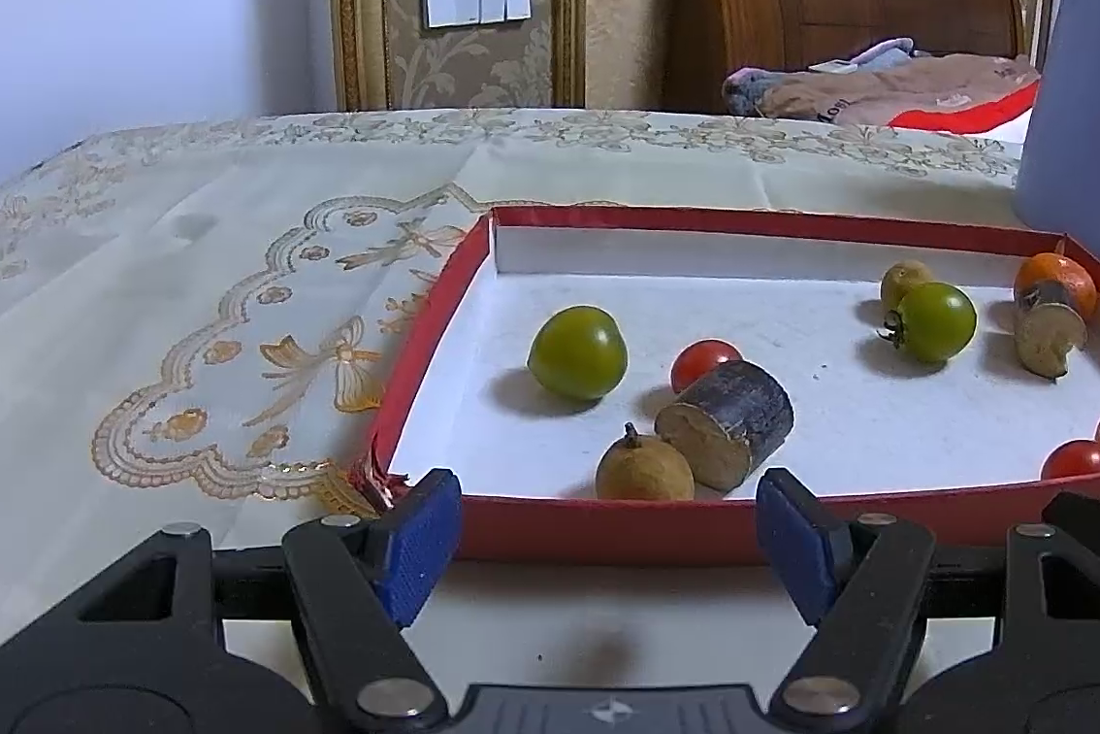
To grasp the green tomato at x=576, y=352, what opening width is needed (cm)?
Answer: about 3.5cm
Let me know the depth of the red tomato at x=1078, y=458. Answer in cm.
Answer: about 20.4cm
Estimate the distance from the camera to the green tomato at x=576, y=352. Answer in cm.
Answer: about 25.7cm
